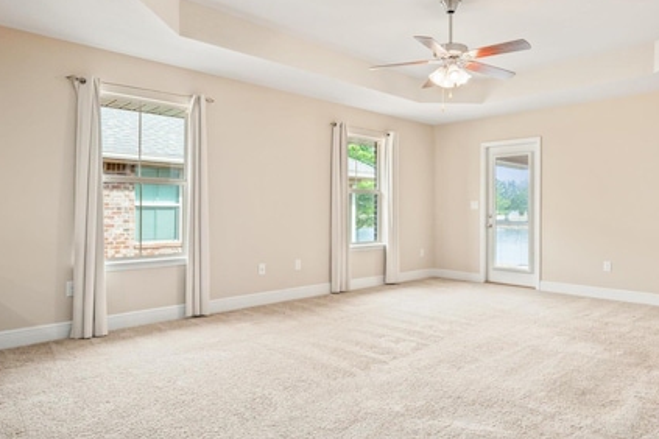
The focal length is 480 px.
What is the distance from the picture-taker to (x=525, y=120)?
23.0 ft

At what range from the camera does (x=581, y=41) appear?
4.98 meters

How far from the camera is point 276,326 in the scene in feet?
16.4

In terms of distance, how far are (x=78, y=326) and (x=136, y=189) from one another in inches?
56.1

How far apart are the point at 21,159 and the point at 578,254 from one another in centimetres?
647

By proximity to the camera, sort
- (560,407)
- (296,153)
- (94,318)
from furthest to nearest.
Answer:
(296,153), (94,318), (560,407)

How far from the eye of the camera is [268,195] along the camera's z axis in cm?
615

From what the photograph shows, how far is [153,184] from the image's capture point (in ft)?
17.4

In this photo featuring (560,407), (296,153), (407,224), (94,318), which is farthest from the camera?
(407,224)

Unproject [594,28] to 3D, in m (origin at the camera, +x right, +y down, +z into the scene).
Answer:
(2.67, -1.92, 4.60)

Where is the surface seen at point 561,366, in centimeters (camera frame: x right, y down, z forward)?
(176, 111, 352)

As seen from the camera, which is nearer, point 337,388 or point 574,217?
point 337,388

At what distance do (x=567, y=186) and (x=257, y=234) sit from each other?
14.1ft

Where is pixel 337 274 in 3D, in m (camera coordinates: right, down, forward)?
(0.13, 0.76, 6.78)

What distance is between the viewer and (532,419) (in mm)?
2657

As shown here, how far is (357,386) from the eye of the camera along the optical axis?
327 cm

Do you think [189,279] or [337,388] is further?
[189,279]

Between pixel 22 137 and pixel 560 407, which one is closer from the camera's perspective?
pixel 560 407

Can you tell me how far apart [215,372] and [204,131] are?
284 cm

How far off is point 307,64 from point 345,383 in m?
3.50

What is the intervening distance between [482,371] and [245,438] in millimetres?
1787

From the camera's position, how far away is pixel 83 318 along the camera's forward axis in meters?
4.73

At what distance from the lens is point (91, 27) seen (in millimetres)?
4311
